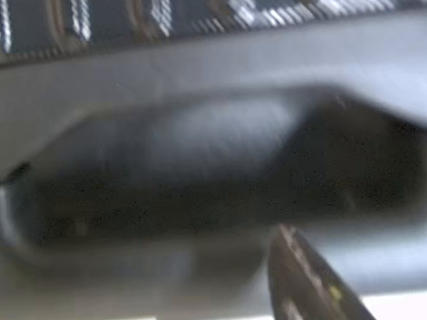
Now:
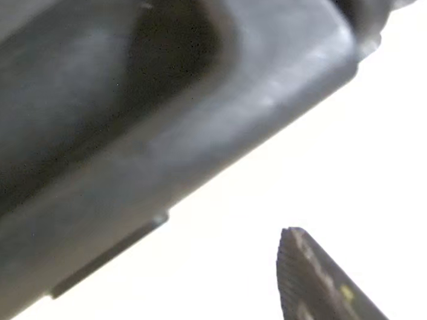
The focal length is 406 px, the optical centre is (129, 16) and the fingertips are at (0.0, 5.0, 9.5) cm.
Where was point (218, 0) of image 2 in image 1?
out of view
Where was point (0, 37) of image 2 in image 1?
[230, 89]
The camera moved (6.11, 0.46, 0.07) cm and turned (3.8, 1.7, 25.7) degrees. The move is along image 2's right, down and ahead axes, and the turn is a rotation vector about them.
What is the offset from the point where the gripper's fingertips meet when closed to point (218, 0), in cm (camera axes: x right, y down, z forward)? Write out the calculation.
In image 1: out of view, so can't triangulate
Depth by eye ≈ 10.3 cm
Right of the camera = (x - centre x) * depth / focal length = (218 - 129) * 10.3 / 406 = 2.3 cm
Down from the camera = (y - centre y) * depth / focal length = (0 - 16) * 10.3 / 406 = -0.4 cm
From the fingertips = (right, down, depth) - fingertips = (2.3, -0.4, 10.3) - (0.0, 5.0, 9.5) = (2.3, -5.4, 0.8) cm
Is that point where the fingertips would close? no
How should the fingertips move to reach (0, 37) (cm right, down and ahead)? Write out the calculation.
In image 1: (230, 89)
Lens distortion: small
With the camera's turn undone = (230, 89) rotated by (-3.8, -1.7, -25.7) degrees = (246, 67)
Shift in x = 246 - 0 = 246 px
Pixels from centre = 246 - 129 = 117 px
Depth = (focal length * move right - pixels from centre * move ahead) / shift = (406 * 6.11 - 117 * 0.07) / 246 = (2480.66 - 8.19) / 246 = 2472.47 / 246 = 10.1 cm
Right of the camera = (x - centre x) * depth / focal length = (0 - 129) * 10.1 / 406 = -3.2 cm
Down from the camera = (y - centre y) * depth / focal length = (37 - 16) * 10.1 / 406 = 0.5 cm
From the fingertips = (right, down, depth) - fingertips = (-3.2, 0.5, 10.1) - (0.0, 5.0, 9.5) = (-3.2, -4.5, 0.6) cm
Is that point where the fingertips would close? no
